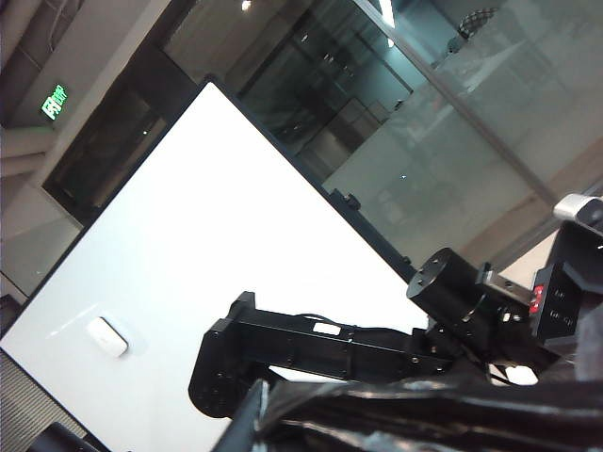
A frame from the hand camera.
The range from the camera to the green lit sign at (56, 103) is two hundred eighty-seven centimetres.
Measured from the camera, point (575, 113) is two hundred fifty-four centimetres away.
Of the two, point (501, 298) and point (385, 24), the farther is point (385, 24).
